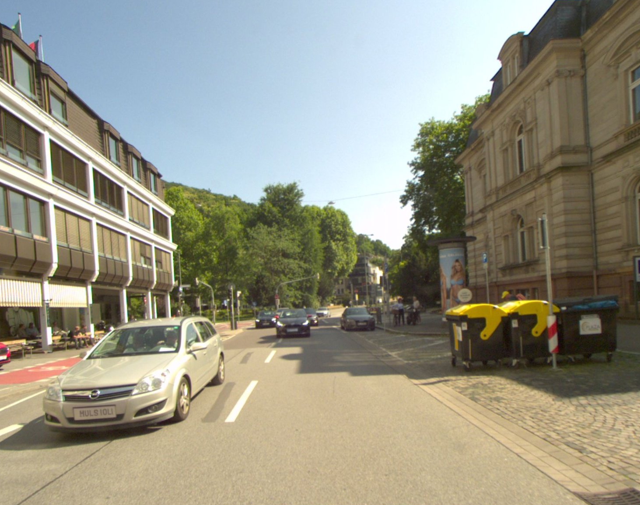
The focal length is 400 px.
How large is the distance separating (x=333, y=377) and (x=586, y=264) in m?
14.2

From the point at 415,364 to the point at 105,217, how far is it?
71.2 ft

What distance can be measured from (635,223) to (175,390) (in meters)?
17.8

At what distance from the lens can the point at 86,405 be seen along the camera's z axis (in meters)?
4.65

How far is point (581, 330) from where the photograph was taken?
25.9ft

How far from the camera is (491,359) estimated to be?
321 inches

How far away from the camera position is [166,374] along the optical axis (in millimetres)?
5358

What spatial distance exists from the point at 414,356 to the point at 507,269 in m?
12.1

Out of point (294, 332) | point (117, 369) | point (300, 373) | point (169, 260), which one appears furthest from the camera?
point (169, 260)

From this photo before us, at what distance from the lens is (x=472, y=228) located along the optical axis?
2982 centimetres

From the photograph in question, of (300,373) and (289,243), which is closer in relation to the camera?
(300,373)

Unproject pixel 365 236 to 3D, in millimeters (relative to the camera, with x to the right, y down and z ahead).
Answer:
(7271, -2143, 64303)

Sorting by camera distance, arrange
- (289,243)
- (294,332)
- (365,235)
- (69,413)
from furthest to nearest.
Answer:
1. (289,243)
2. (365,235)
3. (294,332)
4. (69,413)

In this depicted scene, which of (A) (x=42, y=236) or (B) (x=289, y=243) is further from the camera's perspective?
(B) (x=289, y=243)

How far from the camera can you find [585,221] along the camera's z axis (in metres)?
17.5

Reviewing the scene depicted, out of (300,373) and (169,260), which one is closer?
(300,373)

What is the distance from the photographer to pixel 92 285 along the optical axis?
2370 cm

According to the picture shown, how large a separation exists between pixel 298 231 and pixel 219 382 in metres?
71.4

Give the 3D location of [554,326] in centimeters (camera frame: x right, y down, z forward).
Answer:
(476, 151, 787)

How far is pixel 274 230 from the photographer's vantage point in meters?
79.6

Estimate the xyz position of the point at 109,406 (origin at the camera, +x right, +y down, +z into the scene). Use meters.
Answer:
(-2.55, 1.87, 4.63)

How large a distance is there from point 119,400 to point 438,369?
7.30m

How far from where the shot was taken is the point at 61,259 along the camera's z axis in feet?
66.1
